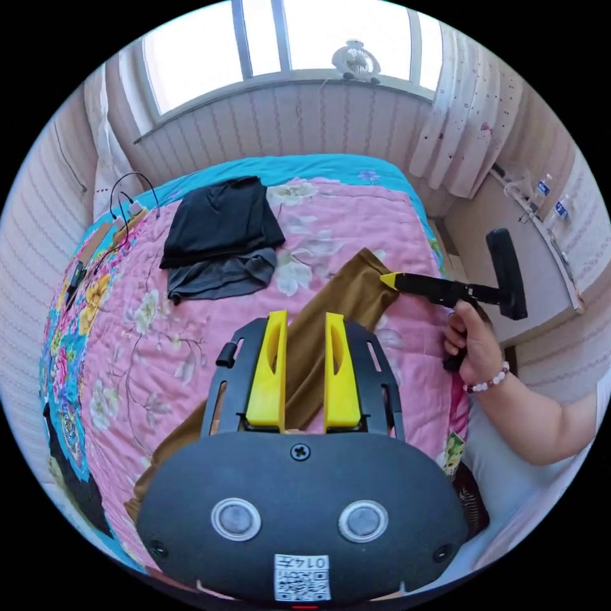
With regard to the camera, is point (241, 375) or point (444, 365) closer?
point (241, 375)

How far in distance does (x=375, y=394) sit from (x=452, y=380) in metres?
0.270

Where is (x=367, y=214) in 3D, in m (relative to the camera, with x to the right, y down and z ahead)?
(0.133, -0.214, 0.347)

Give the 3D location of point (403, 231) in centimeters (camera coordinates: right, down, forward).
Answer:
(20.3, -16.9, 32.2)

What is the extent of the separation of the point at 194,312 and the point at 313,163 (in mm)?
561

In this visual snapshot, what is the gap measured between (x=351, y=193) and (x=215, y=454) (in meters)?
0.503

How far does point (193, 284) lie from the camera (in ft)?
0.974

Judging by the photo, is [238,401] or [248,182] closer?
[238,401]

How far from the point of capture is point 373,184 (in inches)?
15.92

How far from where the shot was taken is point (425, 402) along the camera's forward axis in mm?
205

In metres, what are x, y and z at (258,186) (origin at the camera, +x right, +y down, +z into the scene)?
(-0.129, -0.331, 0.395)

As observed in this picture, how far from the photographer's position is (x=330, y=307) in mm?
262

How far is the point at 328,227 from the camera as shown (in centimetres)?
33.6

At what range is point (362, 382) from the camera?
0.244 ft

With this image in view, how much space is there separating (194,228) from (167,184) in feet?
1.845

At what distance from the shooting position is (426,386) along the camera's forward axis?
0.215 metres

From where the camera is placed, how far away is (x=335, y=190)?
0.394m

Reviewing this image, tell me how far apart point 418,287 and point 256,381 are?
0.247m

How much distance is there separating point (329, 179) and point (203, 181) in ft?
1.484

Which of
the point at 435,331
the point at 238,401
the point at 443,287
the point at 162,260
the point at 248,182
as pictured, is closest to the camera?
the point at 238,401

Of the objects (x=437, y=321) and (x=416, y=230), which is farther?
(x=416, y=230)

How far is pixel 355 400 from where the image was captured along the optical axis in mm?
67

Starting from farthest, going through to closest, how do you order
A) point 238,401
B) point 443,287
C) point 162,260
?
1. point 162,260
2. point 443,287
3. point 238,401
